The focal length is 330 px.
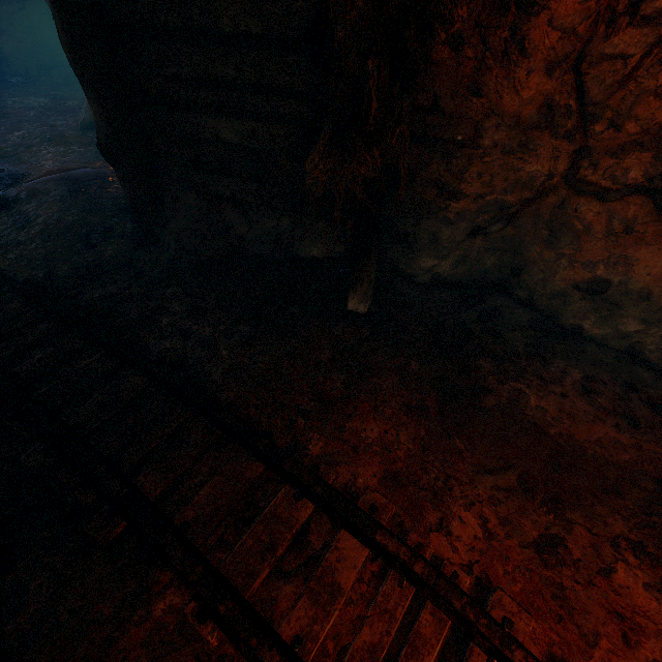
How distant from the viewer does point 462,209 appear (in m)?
3.27

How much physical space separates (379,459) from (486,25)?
3.06 m

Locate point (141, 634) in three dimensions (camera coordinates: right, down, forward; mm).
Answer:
(-914, 1463, 1595)

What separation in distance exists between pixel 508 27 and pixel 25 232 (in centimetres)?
551

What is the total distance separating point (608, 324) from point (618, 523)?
1.92 metres

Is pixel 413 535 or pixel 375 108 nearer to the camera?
pixel 413 535

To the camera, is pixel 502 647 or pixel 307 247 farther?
pixel 307 247

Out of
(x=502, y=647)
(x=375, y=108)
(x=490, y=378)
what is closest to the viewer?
(x=502, y=647)

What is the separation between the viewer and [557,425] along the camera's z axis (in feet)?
8.82

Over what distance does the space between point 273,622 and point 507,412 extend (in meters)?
2.24

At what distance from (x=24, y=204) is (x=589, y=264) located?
23.8ft

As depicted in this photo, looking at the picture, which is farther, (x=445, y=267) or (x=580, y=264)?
(x=445, y=267)

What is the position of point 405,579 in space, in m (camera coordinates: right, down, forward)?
(0.40, 1.34, 1.78)

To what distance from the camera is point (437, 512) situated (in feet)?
7.18

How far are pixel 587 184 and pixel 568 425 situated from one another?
2014 mm

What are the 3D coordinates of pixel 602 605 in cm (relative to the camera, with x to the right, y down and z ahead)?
(149, 151, 181)

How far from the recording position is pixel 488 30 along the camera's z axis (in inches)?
88.2

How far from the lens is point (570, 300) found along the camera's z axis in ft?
11.0

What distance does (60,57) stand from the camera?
14.1 meters

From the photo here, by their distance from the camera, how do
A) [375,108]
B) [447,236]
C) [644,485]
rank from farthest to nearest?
[447,236]
[644,485]
[375,108]

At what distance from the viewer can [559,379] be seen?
9.87ft

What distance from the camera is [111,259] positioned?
12.9 feet

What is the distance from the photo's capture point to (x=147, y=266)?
3.91 m
